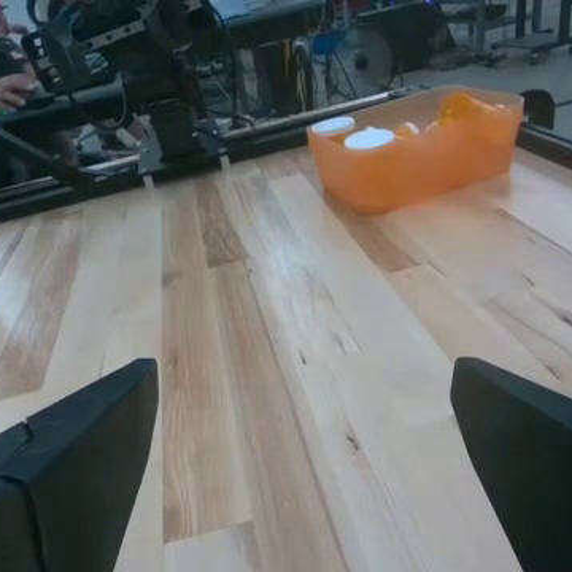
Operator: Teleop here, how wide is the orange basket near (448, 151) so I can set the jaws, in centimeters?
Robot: 19.9
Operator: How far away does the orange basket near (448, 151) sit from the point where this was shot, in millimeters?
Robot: 483
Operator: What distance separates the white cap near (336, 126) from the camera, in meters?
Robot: 0.531
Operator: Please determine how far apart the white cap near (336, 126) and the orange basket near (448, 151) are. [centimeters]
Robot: 11.7
